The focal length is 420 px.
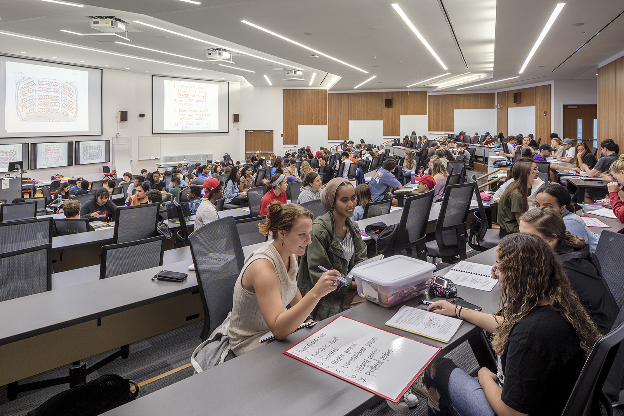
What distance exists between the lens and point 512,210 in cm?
405

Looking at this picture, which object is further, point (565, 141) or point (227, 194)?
point (565, 141)

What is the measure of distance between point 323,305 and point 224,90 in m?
19.7

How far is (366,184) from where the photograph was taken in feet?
16.6

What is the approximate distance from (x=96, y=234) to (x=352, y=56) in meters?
8.97

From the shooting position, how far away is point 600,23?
7137 mm

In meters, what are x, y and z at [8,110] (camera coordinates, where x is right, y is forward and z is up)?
(-9.80, 13.41, 3.15)

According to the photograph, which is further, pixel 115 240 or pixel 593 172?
pixel 593 172

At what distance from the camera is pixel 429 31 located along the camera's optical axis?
8.61 m

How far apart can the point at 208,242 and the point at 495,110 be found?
20.8m

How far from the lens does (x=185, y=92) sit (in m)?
19.1

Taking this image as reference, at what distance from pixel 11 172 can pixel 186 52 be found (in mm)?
6826

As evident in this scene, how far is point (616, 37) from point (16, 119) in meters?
16.7

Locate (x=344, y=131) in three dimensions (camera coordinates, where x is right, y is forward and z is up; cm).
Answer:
(172, 2238, 411)

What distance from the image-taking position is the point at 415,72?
48.1 ft

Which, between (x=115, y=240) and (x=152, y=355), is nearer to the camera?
(x=152, y=355)

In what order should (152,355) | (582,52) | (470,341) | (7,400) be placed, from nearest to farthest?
1. (470,341)
2. (7,400)
3. (152,355)
4. (582,52)

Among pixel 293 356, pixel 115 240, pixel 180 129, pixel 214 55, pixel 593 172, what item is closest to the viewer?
pixel 293 356

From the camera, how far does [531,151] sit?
25.6 ft

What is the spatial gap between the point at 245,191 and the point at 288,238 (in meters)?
6.59

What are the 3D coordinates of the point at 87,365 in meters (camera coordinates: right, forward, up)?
(-1.68, 3.10, -1.18)

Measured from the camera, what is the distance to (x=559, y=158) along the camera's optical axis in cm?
950

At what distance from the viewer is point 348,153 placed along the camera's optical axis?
12.0 metres
